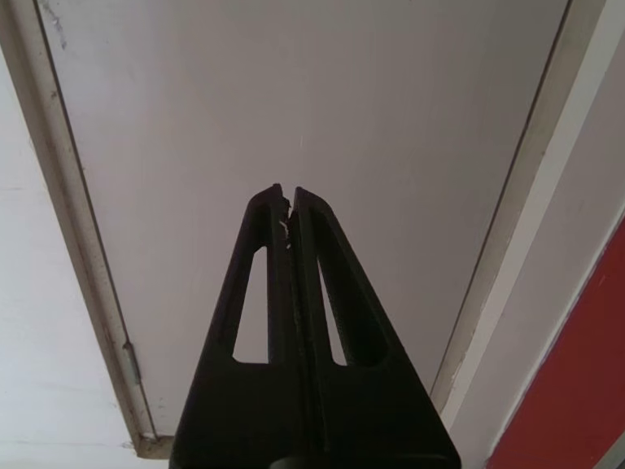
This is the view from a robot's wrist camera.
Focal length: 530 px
**Camera distance of pixel (x=561, y=453)? Give it in inches.**
About 29.7 inches.

**Give me the depth of pixel (x=491, y=401). Give it in inches.**
About 34.2 inches.

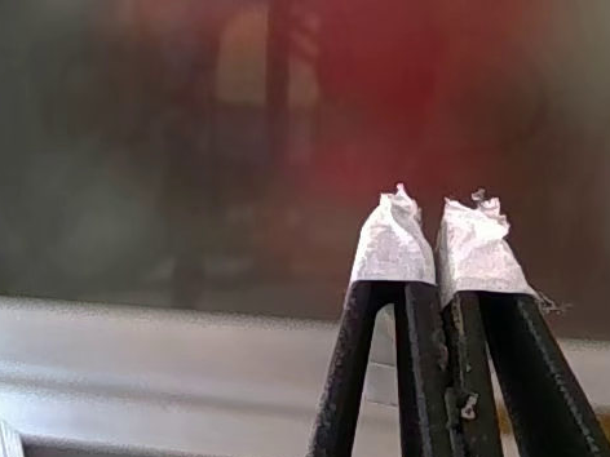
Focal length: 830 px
**Camera distance of pixel (x=23, y=38)? Give it in inches.**
About 12.7 inches.

**Give me the depth of pixel (x=509, y=89). Give it in inches.**
About 12.0 inches.

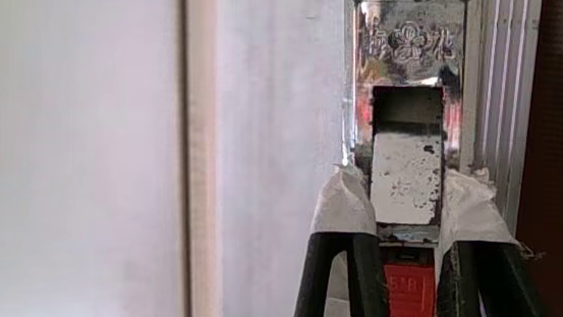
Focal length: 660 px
**Camera distance of pixel (x=288, y=188)? Give it in inches.**
About 13.3 inches.

**Give me the depth of pixel (x=302, y=35). Give it in inches.**
About 12.8 inches.

